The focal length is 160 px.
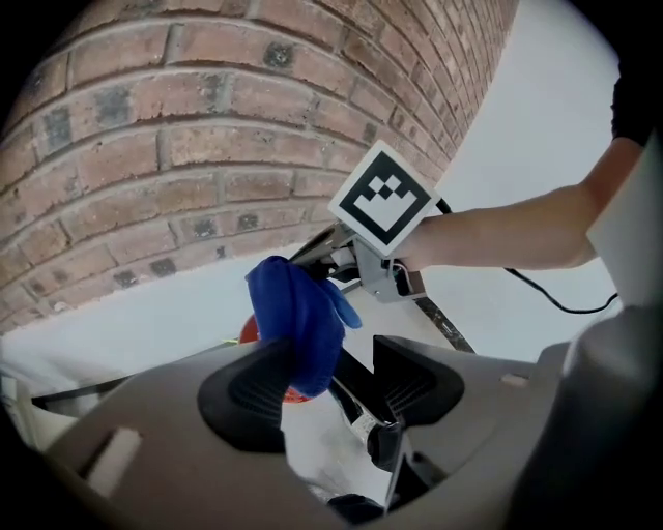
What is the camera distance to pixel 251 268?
12.88 inches

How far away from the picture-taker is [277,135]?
0.176 metres

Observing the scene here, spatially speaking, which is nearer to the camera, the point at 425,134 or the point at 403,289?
the point at 403,289

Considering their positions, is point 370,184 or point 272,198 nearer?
point 370,184

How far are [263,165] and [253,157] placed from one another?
0.019 m

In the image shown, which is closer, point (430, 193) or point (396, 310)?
point (430, 193)

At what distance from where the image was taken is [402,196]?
0.103 meters

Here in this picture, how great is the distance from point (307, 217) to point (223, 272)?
21.3cm

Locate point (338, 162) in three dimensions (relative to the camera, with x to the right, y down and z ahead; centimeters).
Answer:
(1.8, -19.2, 26.9)

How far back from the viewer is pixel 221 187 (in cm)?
18.4

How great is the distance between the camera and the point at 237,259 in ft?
0.965

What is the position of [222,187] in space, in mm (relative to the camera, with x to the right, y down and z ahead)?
(-151, -106, 184)

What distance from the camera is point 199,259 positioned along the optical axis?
9.30 inches

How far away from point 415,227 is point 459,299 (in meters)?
0.822

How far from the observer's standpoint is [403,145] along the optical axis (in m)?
0.323

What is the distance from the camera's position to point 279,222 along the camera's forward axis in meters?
0.296

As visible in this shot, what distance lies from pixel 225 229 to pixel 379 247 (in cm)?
24.8

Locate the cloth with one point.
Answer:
(301, 316)
